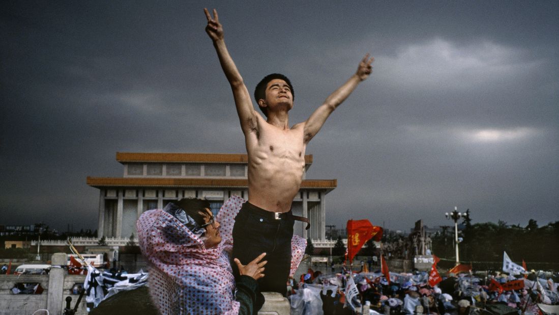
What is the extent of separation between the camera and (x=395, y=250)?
29.6 m

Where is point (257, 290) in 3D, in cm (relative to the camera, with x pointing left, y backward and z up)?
(10, -213, -62)

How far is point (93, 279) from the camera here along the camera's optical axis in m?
9.15

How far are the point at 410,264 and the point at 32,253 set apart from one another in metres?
32.0

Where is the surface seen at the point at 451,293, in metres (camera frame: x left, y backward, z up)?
(-4.75, -12.56, -3.74)

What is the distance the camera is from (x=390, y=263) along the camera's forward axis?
1105 inches

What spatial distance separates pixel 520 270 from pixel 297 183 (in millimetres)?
11553

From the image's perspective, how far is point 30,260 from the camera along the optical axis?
27656mm

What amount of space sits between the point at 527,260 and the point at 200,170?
35.1 meters

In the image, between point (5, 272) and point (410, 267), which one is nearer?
point (5, 272)

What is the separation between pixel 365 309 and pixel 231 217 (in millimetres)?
5213

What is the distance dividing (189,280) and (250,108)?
0.98 metres

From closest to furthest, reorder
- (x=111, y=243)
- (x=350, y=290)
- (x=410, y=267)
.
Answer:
(x=350, y=290)
(x=410, y=267)
(x=111, y=243)

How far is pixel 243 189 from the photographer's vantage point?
159 feet

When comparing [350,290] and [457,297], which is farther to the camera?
[457,297]

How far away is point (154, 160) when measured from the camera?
51.7 metres

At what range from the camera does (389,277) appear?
12.1 m

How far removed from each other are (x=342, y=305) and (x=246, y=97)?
24.2 feet

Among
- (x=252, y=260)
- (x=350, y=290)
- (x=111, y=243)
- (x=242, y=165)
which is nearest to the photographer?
(x=252, y=260)

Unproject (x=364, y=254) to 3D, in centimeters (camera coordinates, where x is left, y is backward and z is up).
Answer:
(-766, -4112, -874)

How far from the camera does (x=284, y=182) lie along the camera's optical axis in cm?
240

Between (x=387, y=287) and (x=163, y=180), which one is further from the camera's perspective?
(x=163, y=180)

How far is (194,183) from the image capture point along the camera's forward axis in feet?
159
